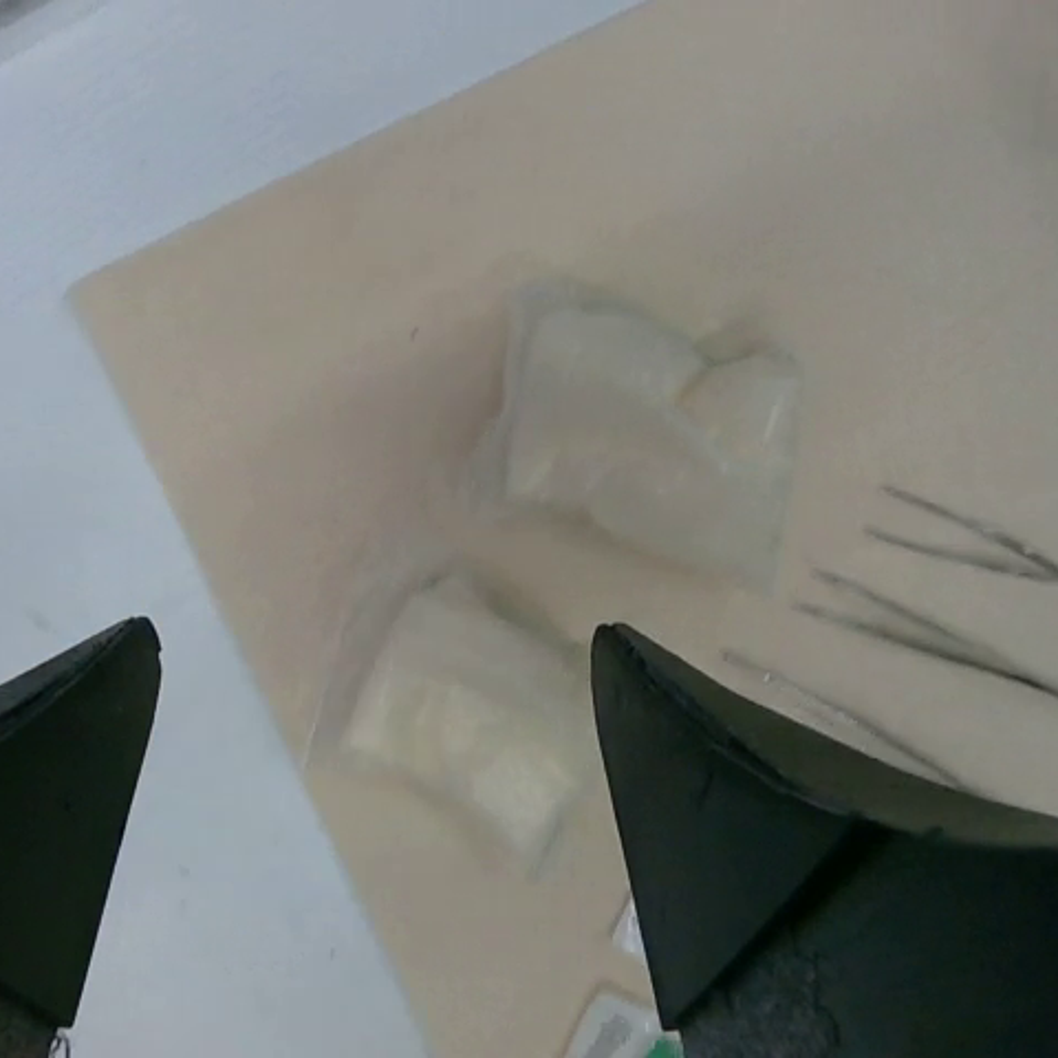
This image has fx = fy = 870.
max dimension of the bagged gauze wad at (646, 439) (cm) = 10.7
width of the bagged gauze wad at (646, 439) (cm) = 7.4
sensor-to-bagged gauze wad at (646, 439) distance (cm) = 31.1
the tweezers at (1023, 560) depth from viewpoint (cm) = 30.8
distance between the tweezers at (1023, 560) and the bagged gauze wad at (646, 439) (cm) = 14.2
